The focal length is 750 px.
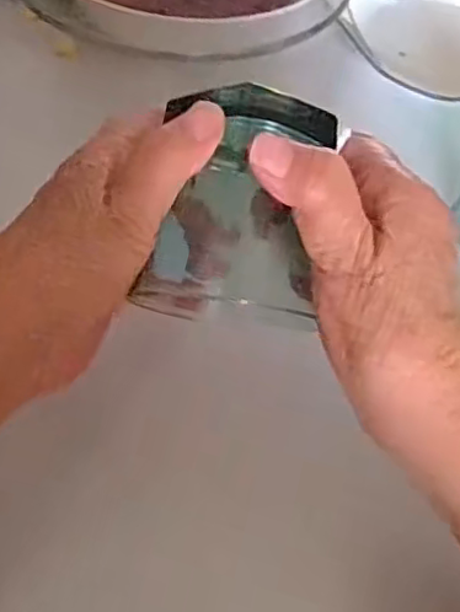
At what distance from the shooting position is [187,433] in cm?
35.9

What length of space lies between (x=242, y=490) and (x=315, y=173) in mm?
174

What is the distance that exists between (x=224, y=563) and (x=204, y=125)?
20.4cm

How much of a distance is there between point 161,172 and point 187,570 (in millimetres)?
191

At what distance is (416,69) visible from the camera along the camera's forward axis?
527mm

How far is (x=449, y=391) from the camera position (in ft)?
0.77

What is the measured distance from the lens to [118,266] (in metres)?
0.25

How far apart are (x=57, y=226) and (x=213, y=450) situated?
157mm

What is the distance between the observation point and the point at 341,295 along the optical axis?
245 mm

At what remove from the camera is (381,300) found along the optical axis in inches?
9.45

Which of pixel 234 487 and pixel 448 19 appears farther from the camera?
pixel 448 19

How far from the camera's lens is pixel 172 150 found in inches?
9.94

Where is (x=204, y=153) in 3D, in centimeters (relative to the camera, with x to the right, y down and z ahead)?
(-0.9, -5.4, 25.6)

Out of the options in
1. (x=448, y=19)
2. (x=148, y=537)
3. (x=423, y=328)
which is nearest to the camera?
(x=423, y=328)

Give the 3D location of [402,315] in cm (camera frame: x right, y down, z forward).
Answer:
(5.4, 0.2, 23.9)

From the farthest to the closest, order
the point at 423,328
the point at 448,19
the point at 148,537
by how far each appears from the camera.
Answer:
the point at 448,19 → the point at 148,537 → the point at 423,328

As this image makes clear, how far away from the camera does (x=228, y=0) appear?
49.2 cm

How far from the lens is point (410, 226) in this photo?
0.25 metres

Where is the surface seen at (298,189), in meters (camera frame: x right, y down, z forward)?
(0.023, -0.039, 0.249)

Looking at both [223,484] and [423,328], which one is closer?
[423,328]

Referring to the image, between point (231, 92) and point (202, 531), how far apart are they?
0.20 metres
